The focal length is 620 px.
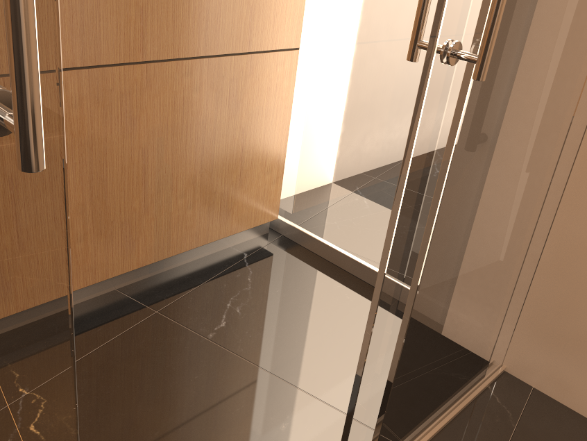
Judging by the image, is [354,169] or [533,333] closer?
[533,333]

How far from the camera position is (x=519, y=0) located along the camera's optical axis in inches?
49.0

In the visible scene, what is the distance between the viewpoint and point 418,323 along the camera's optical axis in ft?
5.06

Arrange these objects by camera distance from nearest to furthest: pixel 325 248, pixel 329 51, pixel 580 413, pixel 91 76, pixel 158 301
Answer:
pixel 91 76 < pixel 580 413 < pixel 158 301 < pixel 329 51 < pixel 325 248

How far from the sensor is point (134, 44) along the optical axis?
81.4 inches

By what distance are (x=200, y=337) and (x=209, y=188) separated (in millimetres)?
650

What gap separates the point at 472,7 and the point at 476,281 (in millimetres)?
823

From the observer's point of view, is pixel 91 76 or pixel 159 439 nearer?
pixel 159 439

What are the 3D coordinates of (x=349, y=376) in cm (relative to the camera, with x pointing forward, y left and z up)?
(221, -20, -56)

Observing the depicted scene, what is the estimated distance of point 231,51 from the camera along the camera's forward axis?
2394 mm

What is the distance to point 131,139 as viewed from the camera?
221cm

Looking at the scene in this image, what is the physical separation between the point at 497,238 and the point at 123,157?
4.30 ft

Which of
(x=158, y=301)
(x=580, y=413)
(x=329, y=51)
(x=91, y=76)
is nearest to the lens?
(x=91, y=76)

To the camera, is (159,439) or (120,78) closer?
(159,439)

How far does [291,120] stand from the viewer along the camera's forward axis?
9.48 feet

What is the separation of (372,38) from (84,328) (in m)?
1.58

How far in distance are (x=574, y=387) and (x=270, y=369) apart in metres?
1.08

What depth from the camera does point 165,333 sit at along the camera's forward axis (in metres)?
2.30

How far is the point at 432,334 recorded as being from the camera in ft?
5.41

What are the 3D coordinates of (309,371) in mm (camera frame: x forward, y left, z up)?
(2210, -59, -545)

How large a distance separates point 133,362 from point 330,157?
4.09ft

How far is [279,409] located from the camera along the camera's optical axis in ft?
6.64

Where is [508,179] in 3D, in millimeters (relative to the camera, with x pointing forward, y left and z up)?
(1607, -560, 106)
